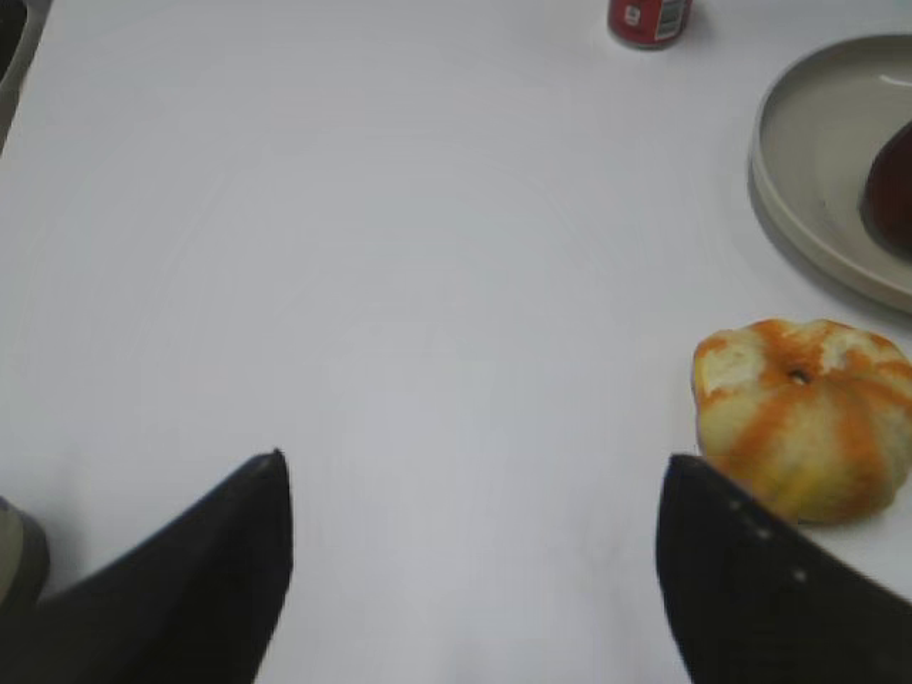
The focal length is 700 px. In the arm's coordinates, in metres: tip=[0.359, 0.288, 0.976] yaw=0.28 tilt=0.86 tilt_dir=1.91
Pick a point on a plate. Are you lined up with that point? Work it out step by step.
Plate: pixel (812, 158)
Going straight down, the gripper lands at: (498, 629)
Gap right in the image: about 0.200 m
Gap up in the image: about 0.270 m
Image right, in the arm's axes = (cos(yaw), sin(yaw)) = (cos(0.28), sin(0.28)) = (0.961, 0.276)
Image up, in the arm's axes = (-sin(yaw), cos(yaw)) = (-0.276, 0.961)
Move = gap right * image right + gap up * image up = 0.200 * (0.961, 0.276) + 0.270 * (-0.276, 0.961) = (0.118, 0.315) m
New position = tip + move = (0.359, 0.288) + (0.118, 0.315) = (0.477, 0.603) m
Length of the move = sqrt(0.118^2 + 0.315^2) = 0.336 m
Lined up (within 0.02 m)? 0.336 >= 0.02, so no
